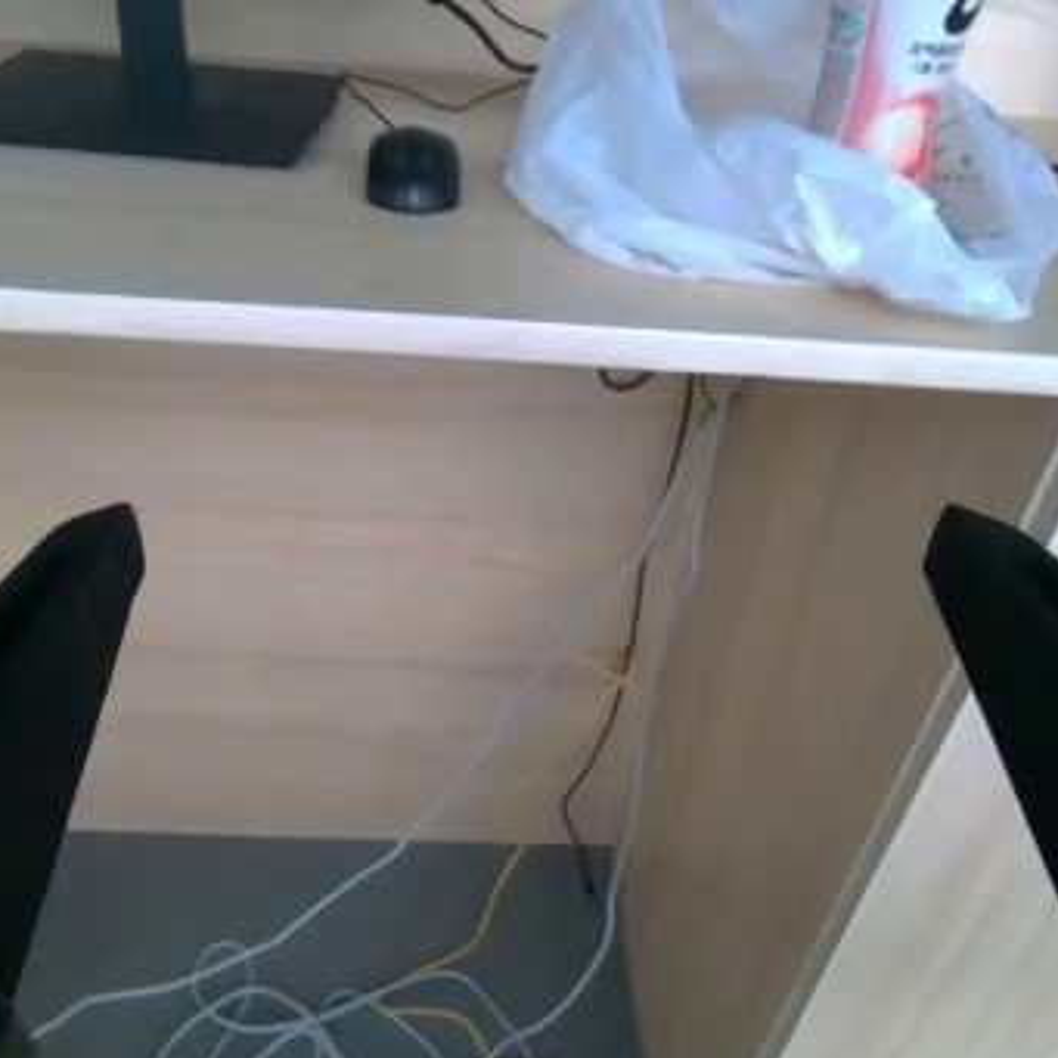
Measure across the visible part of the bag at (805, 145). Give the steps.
Actual size ≈ 29.4 cm
Endpoints: (530, 106), (1055, 182)
Size in pixels = √((1055 − 530)² + (182 − 106)²) = 530 px
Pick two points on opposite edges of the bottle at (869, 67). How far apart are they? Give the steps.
Actual size ≈ 5.5 cm
Endpoints: (826, 54), (942, 90)
Size in pixels = √((942 − 826)² + (90 − 54)²) = 121 px
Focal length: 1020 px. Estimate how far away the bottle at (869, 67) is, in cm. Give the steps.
Distance = focal length × actual size / size in pixels = 1020 × 5.5 / 121 = 46.4 cm
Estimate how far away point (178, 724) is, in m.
1.243
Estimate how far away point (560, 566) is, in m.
1.094
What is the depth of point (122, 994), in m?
1.191
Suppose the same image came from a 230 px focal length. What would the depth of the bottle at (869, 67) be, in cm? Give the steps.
Distance = focal length × actual size / size in pixels = 230 × 5.5 / 121 = 10.5 cm
